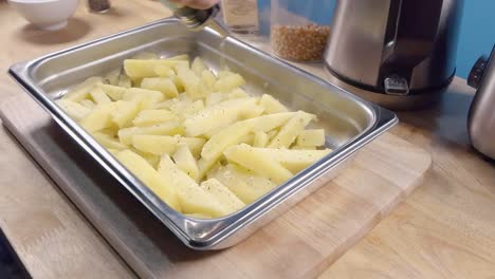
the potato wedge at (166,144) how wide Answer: about 0.018 meters
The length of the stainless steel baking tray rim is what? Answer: about 0.294 meters
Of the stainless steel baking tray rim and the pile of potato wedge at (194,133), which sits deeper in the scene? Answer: the pile of potato wedge
